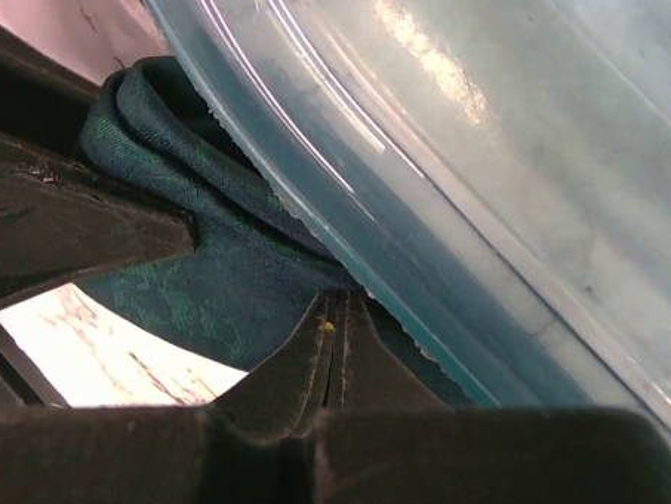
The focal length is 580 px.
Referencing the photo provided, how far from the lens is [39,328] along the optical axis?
0.263m

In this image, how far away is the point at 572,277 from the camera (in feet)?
0.440

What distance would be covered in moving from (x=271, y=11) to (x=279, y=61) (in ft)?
0.041

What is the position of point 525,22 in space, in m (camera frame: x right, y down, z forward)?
(0.040, -0.048, 0.117)

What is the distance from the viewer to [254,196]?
0.137 meters

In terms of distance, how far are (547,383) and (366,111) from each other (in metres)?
0.083

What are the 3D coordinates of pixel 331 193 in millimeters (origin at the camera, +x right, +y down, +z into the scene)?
(-1, -15, 145)

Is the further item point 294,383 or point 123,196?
point 123,196

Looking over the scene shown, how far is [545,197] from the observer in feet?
0.426

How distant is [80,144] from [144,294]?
44 millimetres

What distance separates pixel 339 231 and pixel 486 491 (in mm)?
111

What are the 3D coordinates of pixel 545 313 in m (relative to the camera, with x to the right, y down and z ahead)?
(0.052, 0.015, 0.141)

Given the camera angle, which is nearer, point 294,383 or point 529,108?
point 294,383

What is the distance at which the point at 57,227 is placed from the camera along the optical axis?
4.91 inches

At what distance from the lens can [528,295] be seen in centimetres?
14.1

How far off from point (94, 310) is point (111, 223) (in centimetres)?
12.3

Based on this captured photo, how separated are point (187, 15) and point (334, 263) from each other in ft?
0.247

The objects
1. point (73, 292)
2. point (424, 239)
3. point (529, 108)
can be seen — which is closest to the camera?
point (529, 108)

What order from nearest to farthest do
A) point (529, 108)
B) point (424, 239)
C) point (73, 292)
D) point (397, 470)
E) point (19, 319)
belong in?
point (397, 470)
point (529, 108)
point (424, 239)
point (73, 292)
point (19, 319)

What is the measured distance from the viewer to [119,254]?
0.443ft

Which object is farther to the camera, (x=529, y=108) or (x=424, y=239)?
(x=424, y=239)

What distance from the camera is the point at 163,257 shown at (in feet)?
0.455

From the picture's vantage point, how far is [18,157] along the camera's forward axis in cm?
11.4
